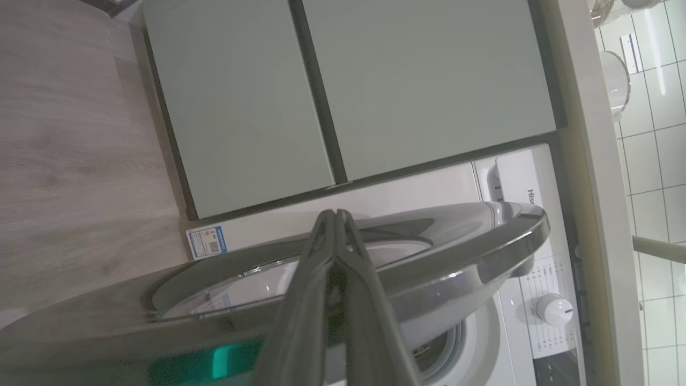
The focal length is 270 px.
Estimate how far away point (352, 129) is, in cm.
50.8
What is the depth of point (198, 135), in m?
0.621
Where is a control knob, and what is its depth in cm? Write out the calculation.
Pixel: (552, 309)
Opposite edges: (537, 299), (570, 319)
Size in the image = sqrt((570 - 537)^2 + (319 - 299)^2) = 39 px
Real size ≈ 7.0 cm
Distance from the camera = focal length * real size / size in the image = 270 * 7.0 / 39 = 48.5 cm
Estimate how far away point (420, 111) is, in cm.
47.0
